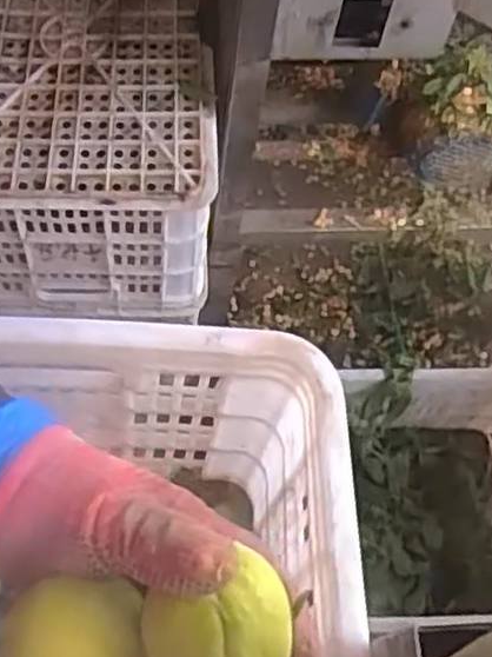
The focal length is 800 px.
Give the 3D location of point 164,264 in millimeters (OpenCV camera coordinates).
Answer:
(-101, -80, 981)

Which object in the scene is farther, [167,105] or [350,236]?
[350,236]

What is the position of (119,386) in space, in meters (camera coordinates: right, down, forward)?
(-0.086, 0.038, 0.550)

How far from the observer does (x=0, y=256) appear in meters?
0.949

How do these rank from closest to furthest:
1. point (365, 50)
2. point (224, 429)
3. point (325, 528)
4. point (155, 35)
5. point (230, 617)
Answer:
point (230, 617) < point (325, 528) < point (224, 429) < point (365, 50) < point (155, 35)

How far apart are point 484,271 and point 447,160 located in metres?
0.620

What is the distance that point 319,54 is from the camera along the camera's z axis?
0.873 meters

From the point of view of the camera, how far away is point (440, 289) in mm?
1671

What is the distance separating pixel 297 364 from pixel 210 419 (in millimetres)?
133

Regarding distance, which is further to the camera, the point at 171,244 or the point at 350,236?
the point at 350,236

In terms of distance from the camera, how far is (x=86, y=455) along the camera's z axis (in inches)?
14.11

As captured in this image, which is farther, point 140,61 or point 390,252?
point 390,252

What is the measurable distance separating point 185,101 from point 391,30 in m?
0.248

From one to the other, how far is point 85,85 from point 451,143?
1.662 ft

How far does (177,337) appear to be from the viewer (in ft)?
1.607

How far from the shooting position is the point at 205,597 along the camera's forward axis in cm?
30.4

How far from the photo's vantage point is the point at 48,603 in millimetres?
329

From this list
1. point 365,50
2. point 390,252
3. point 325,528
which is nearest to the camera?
point 325,528

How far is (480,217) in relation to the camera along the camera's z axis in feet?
3.997

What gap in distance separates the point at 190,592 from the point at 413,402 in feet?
3.444

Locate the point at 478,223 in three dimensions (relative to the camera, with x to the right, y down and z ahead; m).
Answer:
(0.344, -0.160, 1.217)

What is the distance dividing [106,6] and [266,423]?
2.096ft

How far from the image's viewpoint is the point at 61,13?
960mm
